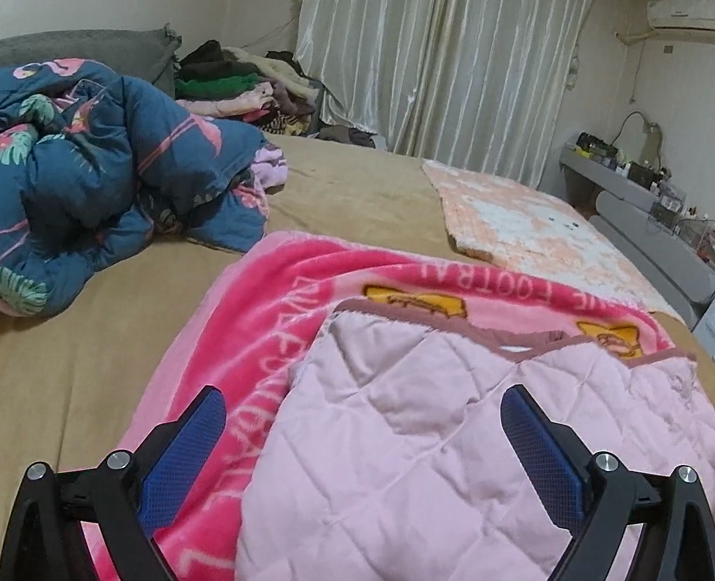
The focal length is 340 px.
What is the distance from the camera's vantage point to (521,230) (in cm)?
89.3

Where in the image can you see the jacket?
(434,464)

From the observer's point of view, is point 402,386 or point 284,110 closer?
point 402,386

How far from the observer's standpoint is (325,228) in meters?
0.698

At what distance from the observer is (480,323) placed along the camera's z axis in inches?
19.12

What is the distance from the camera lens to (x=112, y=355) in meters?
0.343

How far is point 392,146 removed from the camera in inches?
90.94

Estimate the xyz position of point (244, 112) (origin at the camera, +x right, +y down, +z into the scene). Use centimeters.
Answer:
(-58.9, -92.7, 151.9)

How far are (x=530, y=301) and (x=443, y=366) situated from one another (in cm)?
38.7

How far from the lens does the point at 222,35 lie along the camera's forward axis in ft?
6.291

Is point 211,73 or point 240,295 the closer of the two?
point 240,295

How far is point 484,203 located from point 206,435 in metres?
1.113

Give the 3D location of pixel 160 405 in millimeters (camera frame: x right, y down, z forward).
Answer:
(-209, 120, 299)

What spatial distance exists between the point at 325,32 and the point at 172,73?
1.170m

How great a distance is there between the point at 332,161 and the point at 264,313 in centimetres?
89.5

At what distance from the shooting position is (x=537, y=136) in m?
2.182

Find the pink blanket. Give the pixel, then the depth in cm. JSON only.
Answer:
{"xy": [263, 300], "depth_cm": 44.7}

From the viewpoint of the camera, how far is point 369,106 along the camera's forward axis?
7.409 ft

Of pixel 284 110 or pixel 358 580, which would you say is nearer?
pixel 358 580
